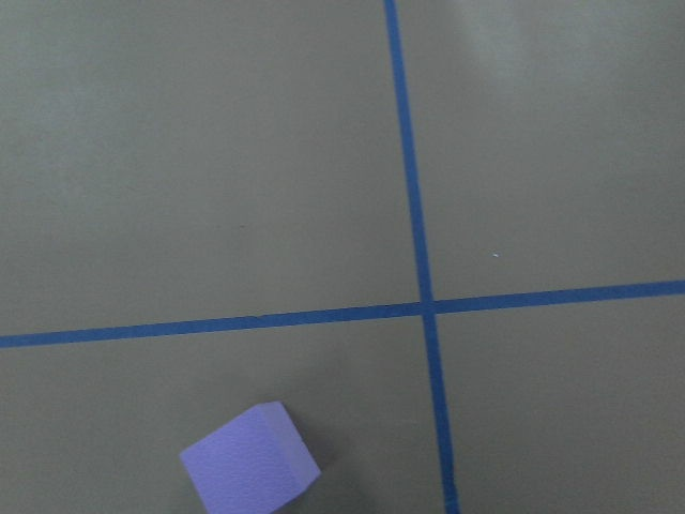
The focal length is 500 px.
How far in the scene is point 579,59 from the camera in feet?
1.326

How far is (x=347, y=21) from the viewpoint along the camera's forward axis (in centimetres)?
44.0

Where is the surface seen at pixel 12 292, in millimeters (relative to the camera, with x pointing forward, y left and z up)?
(429, 286, -29)

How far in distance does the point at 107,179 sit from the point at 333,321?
0.239m

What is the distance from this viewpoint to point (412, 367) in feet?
1.222

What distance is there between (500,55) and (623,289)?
0.697ft

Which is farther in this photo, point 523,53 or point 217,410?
point 523,53

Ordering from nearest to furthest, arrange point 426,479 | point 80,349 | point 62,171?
point 426,479 < point 80,349 < point 62,171

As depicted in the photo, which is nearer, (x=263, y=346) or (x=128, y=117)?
(x=263, y=346)

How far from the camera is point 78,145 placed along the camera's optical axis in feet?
1.478

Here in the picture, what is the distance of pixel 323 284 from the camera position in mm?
394

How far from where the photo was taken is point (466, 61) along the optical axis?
1.369 ft

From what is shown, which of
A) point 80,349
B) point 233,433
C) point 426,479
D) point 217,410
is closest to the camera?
point 233,433

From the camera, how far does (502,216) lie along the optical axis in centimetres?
38.7

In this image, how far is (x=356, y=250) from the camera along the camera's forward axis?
1.300 feet

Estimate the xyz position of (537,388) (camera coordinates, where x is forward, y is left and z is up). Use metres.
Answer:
(0.358, -0.141, -0.093)

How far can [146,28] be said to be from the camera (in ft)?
1.530

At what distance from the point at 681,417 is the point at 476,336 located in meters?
0.147

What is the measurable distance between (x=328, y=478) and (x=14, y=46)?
497 millimetres

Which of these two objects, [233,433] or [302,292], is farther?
[302,292]

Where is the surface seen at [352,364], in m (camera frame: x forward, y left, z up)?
(0.378, -0.008, -0.080)

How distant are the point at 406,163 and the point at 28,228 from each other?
336 millimetres

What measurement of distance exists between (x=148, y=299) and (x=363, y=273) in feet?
0.589
